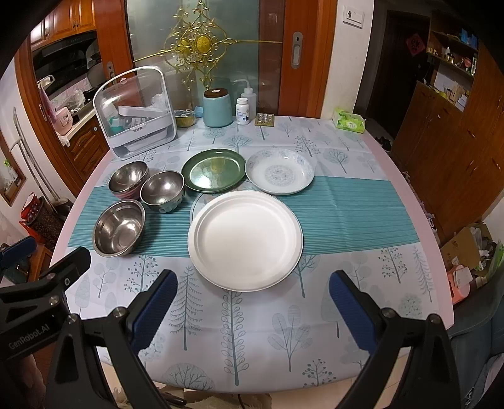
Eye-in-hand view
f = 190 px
### On which side should I place a label so it sits over the wide steel bowl @ (126, 181), right or left?
Left

### Swinging the camera to the right, is the smaller steel bowl @ (163, 189) lost from view later or earlier than the middle of the current shot?
Earlier

